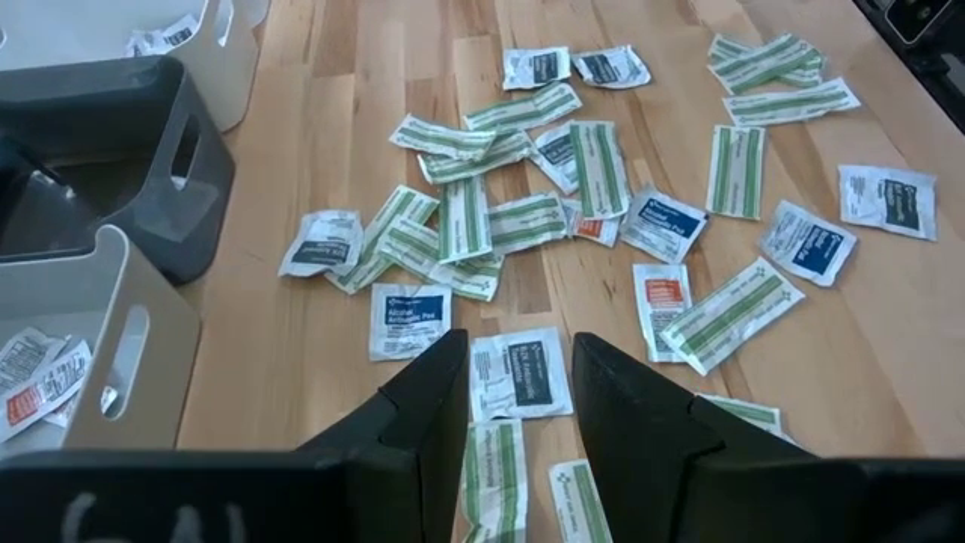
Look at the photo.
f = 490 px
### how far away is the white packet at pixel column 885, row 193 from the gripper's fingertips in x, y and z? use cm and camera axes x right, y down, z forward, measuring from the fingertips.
(25.7, -7.4, 21.3)

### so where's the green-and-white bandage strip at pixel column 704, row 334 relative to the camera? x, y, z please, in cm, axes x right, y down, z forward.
(12.7, 3.4, 28.2)

